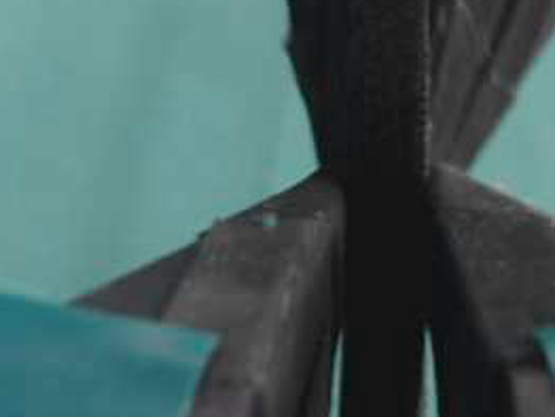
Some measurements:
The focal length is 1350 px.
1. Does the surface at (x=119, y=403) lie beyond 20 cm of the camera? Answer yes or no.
no
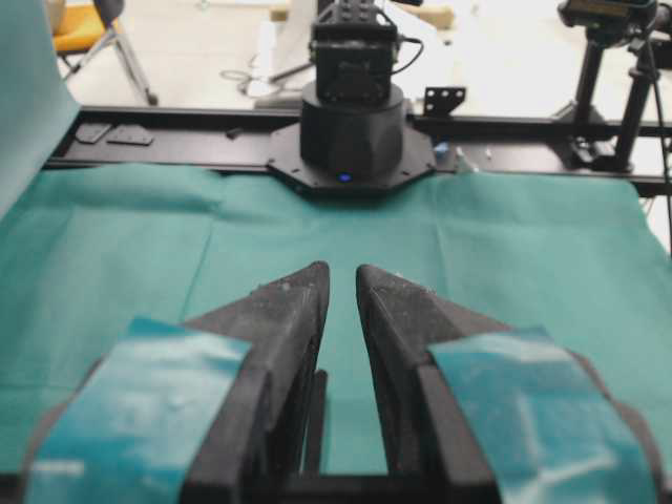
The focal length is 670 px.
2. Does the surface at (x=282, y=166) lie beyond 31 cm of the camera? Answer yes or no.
yes
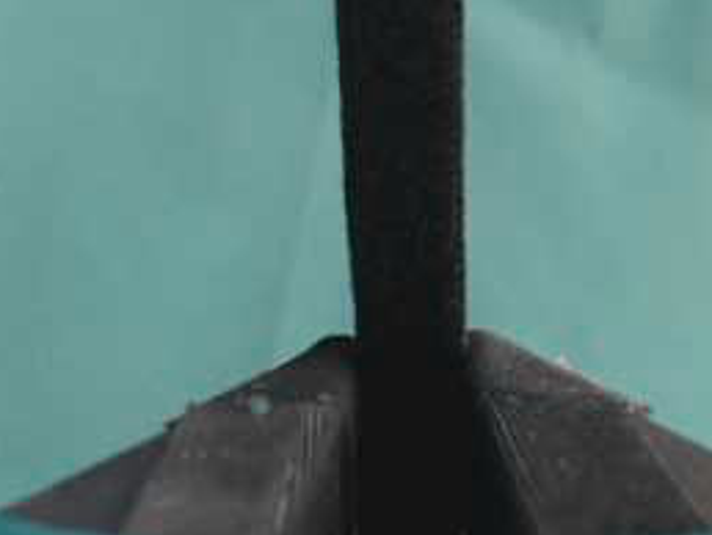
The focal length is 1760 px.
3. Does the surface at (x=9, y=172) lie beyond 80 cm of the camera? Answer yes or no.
no
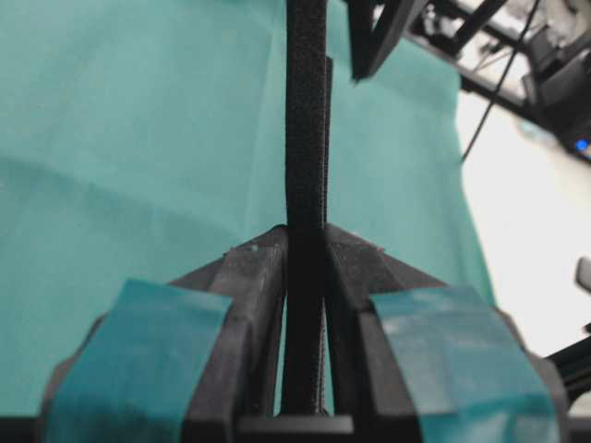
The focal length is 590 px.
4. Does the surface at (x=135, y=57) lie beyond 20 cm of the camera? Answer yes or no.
yes
